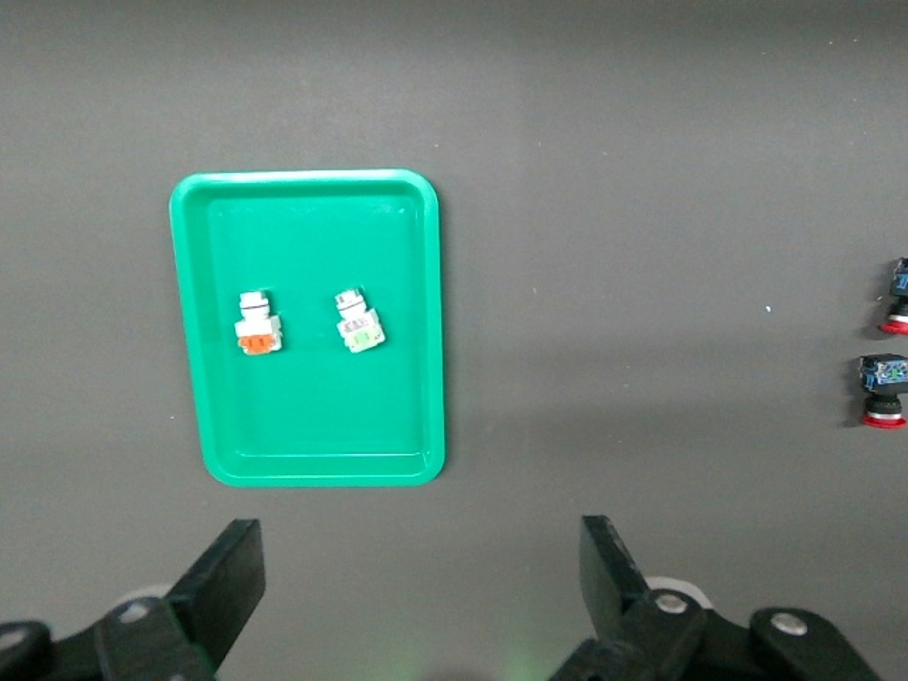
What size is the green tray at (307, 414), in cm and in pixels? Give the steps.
Physical span: about 33.1 cm
Opposite edges: (304, 172), (312, 485)
Span in pixels = sqrt((312 - 304)^2 + (485 - 172)^2) = 313 px
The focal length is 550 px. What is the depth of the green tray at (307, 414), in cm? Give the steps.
Depth = focal length * physical span / span in pixels = 550 * 33.1 / 313 = 58.2 cm
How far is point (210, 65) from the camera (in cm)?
53.0
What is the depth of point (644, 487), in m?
0.63
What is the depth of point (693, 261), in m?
0.57
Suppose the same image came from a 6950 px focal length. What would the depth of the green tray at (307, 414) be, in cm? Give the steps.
Depth = focal length * physical span / span in pixels = 6950 * 33.1 / 313 = 735.0 cm
